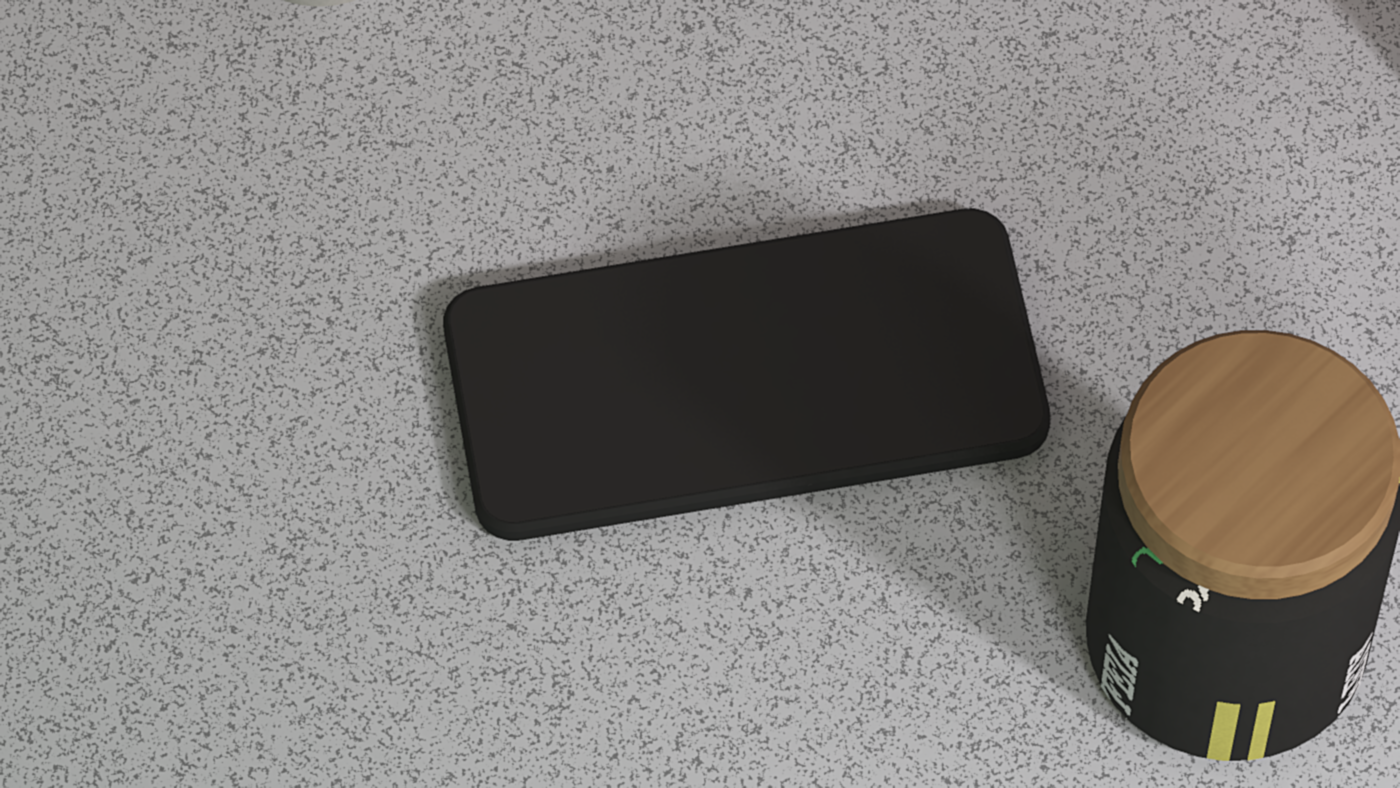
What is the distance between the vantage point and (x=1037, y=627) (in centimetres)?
127.5

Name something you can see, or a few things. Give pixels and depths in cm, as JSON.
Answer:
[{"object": "jar", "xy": [1243, 545], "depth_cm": 116.8}]

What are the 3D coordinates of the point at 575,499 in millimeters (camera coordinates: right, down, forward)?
(-31, 26, 1284)

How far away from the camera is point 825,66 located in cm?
135.2

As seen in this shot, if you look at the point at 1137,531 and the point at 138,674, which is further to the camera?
the point at 138,674

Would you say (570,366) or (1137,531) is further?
(570,366)

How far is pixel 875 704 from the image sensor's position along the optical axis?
1266mm

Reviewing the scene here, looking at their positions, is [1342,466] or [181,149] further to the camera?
[181,149]

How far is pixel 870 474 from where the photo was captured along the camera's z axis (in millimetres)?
1288

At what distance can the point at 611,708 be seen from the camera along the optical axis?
4.153ft

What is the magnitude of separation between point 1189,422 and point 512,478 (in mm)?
191

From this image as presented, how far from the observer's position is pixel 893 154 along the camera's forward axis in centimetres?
133.9

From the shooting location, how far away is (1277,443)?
3.873ft

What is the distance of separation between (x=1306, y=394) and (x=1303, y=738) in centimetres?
10.5

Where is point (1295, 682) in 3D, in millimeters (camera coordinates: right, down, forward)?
(141, 68, 1215)

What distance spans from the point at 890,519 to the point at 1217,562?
0.141 m

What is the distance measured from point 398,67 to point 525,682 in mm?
182

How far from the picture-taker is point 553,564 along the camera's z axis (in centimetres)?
128.5
